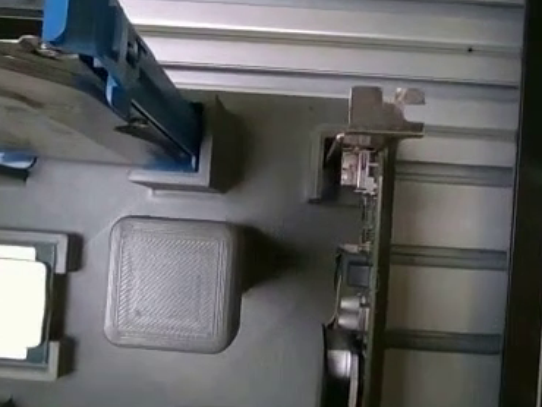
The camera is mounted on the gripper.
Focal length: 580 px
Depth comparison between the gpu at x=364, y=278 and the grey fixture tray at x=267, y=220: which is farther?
My answer is the grey fixture tray.
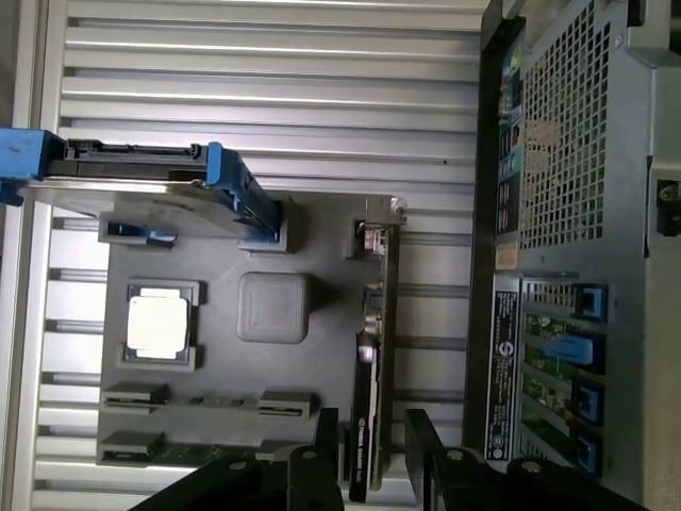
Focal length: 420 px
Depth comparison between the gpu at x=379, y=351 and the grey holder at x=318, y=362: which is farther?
My answer is the grey holder.
